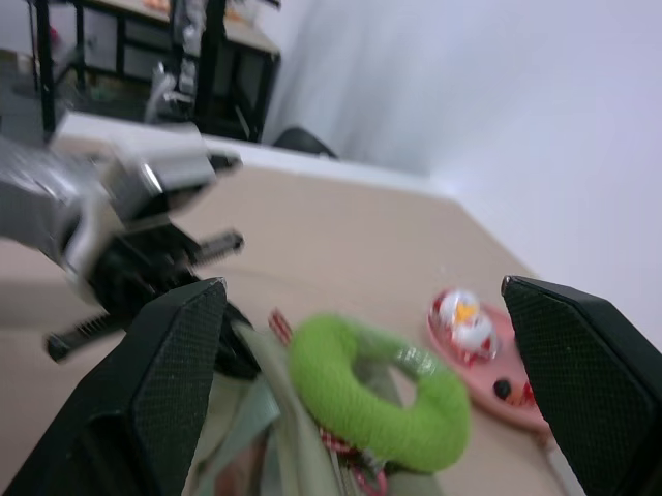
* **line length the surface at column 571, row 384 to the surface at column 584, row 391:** 0.4 cm
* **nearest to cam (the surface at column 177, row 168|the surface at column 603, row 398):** The surface at column 603, row 398
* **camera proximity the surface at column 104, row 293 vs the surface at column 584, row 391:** The surface at column 584, row 391
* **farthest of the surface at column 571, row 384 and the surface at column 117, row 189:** The surface at column 117, row 189
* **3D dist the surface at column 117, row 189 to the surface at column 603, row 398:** 20.8 cm
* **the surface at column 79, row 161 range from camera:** 25.0 cm
